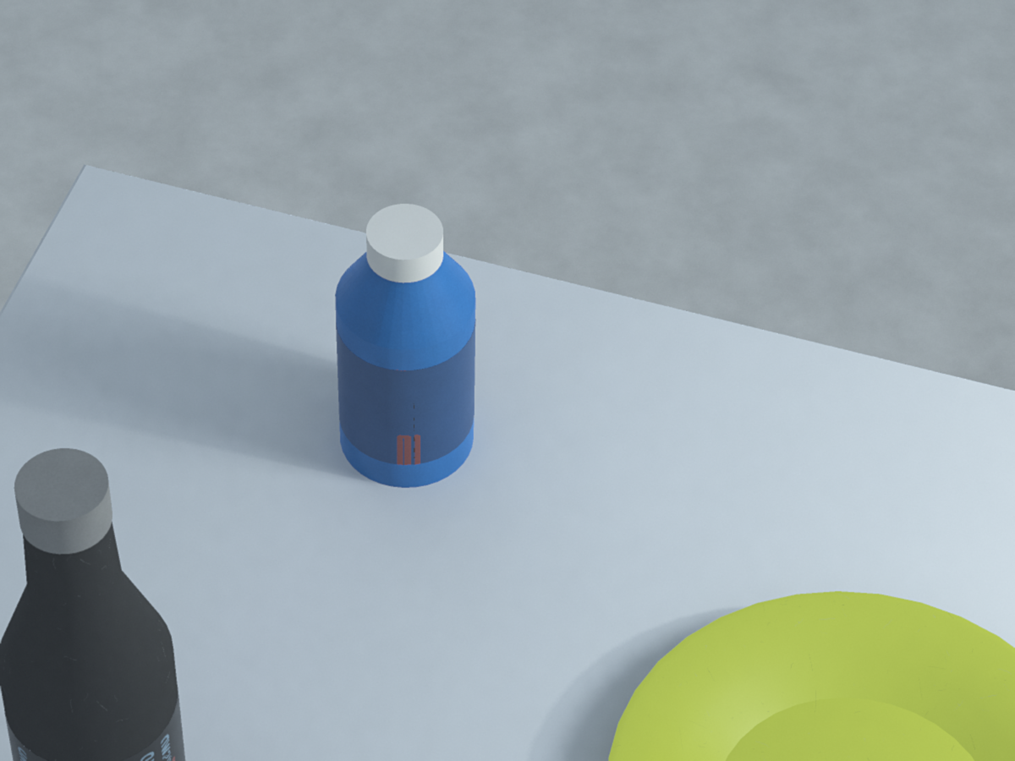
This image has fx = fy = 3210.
greater camera distance (the point at (860, 747), the bottle at pixel (83, 630))	The point at (860, 747)
the point at (534, 676) distance to camera	126 centimeters
camera proximity the point at (855, 676) vs the point at (19, 686)	The point at (19, 686)
the point at (592, 665) range from camera	127 centimeters
